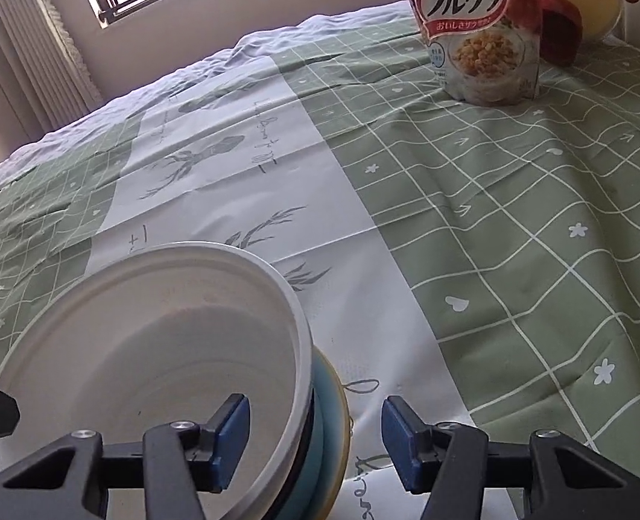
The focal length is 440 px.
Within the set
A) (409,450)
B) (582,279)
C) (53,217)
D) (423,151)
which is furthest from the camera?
(53,217)

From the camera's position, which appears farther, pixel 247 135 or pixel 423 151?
pixel 247 135

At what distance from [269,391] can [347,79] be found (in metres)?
0.622

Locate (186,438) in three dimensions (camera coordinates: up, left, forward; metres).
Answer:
(-0.037, 0.028, 0.086)

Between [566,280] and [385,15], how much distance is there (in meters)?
1.043

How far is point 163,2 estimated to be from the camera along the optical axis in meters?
1.838

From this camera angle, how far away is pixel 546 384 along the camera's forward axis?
0.694 ft

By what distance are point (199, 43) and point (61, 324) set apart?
7.134ft

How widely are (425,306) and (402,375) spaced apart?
0.179ft

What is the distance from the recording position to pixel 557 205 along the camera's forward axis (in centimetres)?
29.4

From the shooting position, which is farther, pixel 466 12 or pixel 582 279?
pixel 466 12

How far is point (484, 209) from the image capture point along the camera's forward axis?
0.340 metres

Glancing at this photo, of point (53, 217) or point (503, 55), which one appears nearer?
point (503, 55)

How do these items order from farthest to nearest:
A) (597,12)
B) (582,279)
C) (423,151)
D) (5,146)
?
(5,146), (597,12), (423,151), (582,279)

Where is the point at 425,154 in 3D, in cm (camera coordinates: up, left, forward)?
(10.6, -10.5, 43.2)

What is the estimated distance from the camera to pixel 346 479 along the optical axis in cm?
20.6

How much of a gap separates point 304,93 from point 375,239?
415 mm

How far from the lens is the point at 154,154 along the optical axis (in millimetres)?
681

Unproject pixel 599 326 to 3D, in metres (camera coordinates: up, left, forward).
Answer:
(-0.033, -0.152, 0.208)

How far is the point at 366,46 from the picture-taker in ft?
2.691

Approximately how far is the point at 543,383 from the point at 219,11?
219.2cm

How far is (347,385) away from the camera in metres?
0.255

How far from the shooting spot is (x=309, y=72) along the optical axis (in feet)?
2.504
